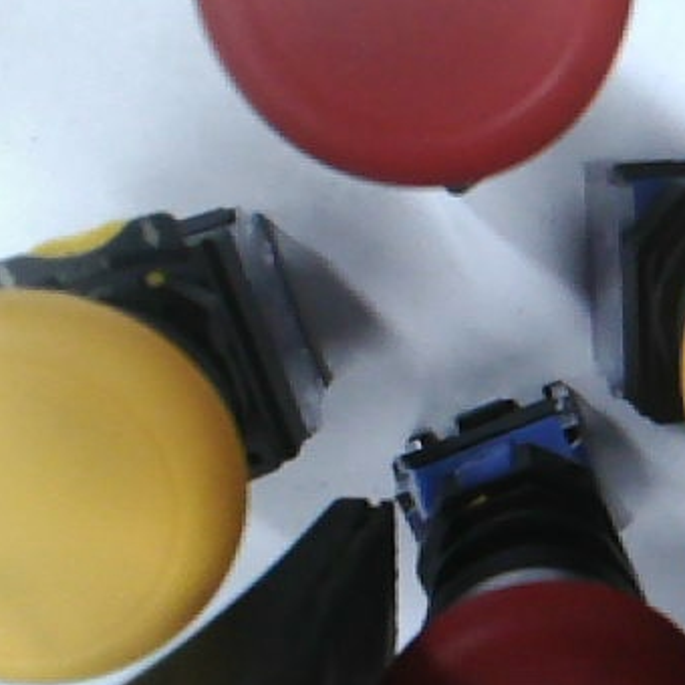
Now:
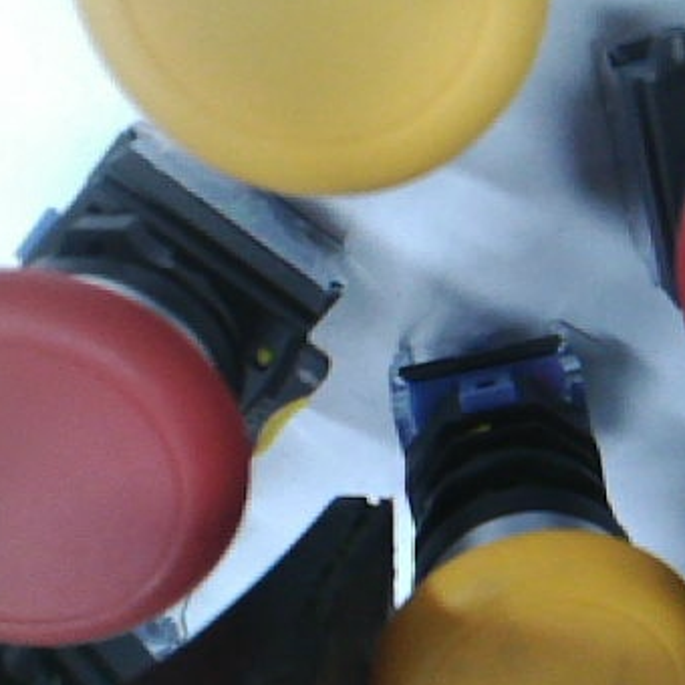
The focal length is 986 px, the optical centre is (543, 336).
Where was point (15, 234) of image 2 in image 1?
out of view
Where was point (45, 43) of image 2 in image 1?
out of view
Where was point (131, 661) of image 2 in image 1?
[290, 407]
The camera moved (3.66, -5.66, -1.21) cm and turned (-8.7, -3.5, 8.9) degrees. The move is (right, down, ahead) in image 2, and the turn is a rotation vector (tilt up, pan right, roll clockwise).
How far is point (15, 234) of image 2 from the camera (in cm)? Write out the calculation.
Same point in image 1: out of view, so can't triangulate
Depth ≈ 15.8 cm
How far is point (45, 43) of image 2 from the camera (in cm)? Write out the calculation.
Same point in image 1: out of view, so can't triangulate
Depth ≈ 14.8 cm
